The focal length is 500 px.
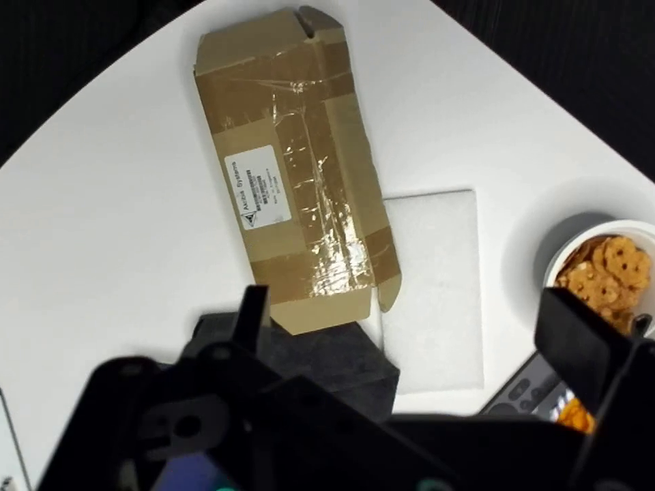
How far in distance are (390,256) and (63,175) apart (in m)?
0.363

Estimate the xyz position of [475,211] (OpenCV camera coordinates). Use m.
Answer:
(0.163, -0.038, 0.562)

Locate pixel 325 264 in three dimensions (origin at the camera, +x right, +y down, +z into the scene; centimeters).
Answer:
(-0.2, 1.9, 50.8)

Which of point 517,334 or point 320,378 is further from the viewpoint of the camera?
point 517,334

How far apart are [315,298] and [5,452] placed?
423 mm

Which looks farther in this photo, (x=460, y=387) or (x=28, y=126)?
(x=28, y=126)

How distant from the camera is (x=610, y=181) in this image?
570mm

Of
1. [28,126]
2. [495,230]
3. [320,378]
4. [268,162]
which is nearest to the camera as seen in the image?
[268,162]

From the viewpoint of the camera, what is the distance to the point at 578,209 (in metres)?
0.574

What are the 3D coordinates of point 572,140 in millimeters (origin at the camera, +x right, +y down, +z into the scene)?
(267, -115, 559)

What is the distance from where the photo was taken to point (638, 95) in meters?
1.354

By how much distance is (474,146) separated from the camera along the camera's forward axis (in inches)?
21.79

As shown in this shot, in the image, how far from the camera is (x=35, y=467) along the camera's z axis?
59.2 centimetres

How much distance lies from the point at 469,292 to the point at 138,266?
1.237ft

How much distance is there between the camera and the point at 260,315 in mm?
136

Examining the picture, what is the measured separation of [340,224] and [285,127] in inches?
4.25

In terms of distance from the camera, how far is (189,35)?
0.514m

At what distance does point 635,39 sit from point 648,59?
64 mm

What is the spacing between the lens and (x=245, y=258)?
0.561 metres

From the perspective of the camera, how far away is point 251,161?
1.612 ft

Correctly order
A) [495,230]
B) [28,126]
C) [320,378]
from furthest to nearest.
[28,126] > [495,230] > [320,378]

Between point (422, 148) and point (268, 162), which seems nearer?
point (268, 162)

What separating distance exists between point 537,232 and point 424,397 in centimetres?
23.3
